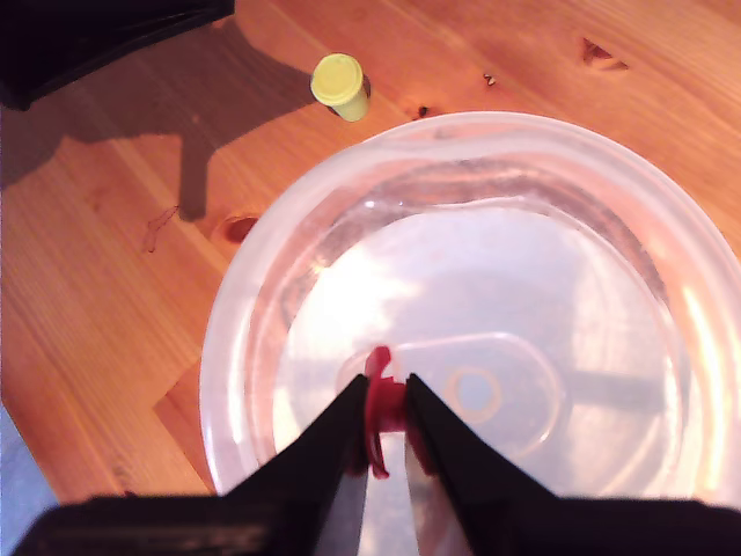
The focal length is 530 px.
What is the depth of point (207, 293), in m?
0.332
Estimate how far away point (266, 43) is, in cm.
35.7
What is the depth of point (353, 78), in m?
0.296
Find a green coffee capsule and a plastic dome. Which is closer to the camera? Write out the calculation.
Green coffee capsule: at (339, 87), depth: about 29.7 cm
Plastic dome: at (498, 301), depth: about 19.8 cm
Depths: 19.8 < 29.7
Answer: plastic dome
